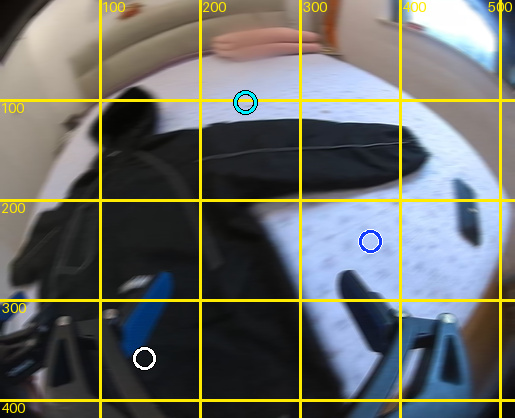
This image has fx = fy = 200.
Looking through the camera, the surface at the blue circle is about 9 inches away.
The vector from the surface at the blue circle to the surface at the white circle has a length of 12 inches.
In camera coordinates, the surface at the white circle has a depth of 6 inches.
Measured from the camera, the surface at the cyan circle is 19 inches away.
